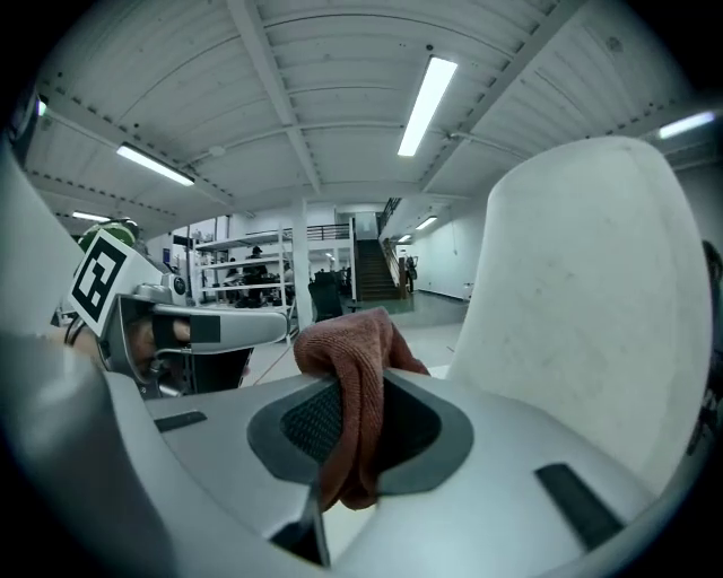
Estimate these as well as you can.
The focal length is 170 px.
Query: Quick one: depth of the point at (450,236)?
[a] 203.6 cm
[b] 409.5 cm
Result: b
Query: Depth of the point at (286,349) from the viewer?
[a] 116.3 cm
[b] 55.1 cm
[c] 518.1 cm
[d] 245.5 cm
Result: d
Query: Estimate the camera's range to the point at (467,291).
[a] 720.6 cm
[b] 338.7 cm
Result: b
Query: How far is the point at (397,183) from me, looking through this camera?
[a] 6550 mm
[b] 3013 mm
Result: b
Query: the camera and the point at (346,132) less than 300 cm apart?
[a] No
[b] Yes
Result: b
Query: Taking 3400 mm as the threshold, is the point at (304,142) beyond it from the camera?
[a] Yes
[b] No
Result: b
